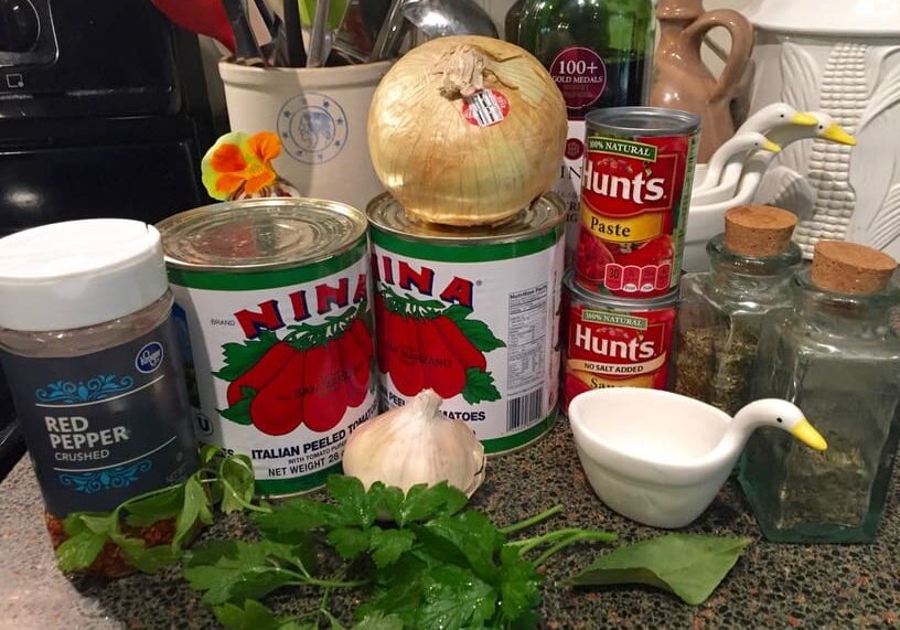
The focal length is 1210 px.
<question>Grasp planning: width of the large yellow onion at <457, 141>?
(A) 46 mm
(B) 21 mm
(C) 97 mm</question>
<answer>C</answer>
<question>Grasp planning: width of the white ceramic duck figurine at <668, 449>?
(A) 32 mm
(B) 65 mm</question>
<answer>B</answer>
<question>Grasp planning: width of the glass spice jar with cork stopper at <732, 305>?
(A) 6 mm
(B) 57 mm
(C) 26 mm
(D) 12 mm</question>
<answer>B</answer>
